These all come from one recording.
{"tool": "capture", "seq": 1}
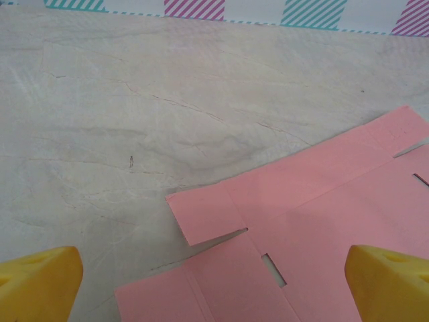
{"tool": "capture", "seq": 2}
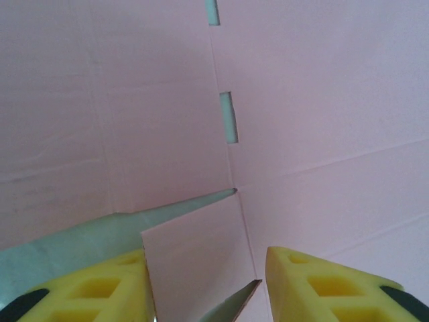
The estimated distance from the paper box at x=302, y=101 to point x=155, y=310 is 10.0cm.
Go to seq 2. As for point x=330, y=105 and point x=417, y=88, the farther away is point x=417, y=88.
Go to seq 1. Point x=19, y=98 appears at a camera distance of 23.5cm.
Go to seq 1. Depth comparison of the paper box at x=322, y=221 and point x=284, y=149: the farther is point x=284, y=149.
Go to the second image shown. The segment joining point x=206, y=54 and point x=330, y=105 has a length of 6.3cm.
